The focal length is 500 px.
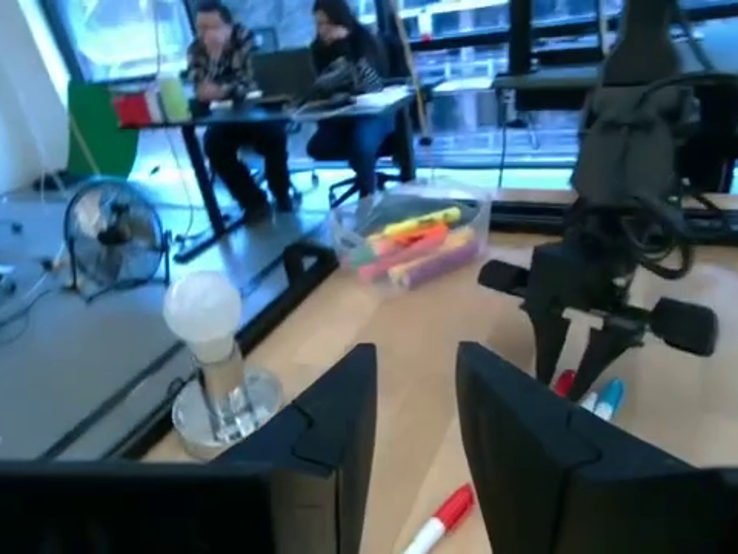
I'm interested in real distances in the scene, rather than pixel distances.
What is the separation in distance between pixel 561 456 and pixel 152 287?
284.5cm

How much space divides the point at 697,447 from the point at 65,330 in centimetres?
261.1

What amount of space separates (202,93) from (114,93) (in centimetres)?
47.7

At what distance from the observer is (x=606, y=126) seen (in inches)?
13.75

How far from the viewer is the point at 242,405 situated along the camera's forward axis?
0.44 metres

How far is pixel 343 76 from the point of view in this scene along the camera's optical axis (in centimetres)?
219.5

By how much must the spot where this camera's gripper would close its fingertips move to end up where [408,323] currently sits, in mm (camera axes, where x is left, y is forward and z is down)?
(-33, 454, 33)

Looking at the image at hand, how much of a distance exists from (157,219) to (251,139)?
2.394 ft

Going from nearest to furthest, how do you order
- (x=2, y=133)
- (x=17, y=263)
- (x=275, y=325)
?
(x=275, y=325) → (x=17, y=263) → (x=2, y=133)

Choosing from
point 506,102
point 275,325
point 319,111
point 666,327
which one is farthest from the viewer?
point 319,111

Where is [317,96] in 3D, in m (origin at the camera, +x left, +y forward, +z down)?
(0.231, 2.235, -0.809)

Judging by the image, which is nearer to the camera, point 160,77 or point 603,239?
point 603,239

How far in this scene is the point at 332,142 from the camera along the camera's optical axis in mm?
2541

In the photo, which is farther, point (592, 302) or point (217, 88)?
point (217, 88)

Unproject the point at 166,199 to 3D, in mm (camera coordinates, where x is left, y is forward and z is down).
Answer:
(1446, 3568, -555)

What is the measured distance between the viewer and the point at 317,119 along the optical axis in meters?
2.04

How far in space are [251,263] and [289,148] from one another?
0.98 meters

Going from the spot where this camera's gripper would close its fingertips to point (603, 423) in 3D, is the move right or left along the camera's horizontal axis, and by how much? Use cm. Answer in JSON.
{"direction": "right", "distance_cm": 2.1}

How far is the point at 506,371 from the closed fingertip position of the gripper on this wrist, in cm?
2.5

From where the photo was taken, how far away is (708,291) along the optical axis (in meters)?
0.54

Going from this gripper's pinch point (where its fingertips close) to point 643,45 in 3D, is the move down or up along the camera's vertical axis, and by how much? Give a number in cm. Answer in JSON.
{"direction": "up", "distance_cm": 19.8}

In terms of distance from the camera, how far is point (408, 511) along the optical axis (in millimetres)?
355

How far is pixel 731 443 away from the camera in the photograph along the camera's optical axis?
36.4 cm

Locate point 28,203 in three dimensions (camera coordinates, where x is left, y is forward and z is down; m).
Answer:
(2.840, 4.144, -0.609)

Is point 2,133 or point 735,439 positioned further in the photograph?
point 2,133

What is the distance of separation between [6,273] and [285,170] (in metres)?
1.75

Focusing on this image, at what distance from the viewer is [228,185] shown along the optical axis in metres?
3.12
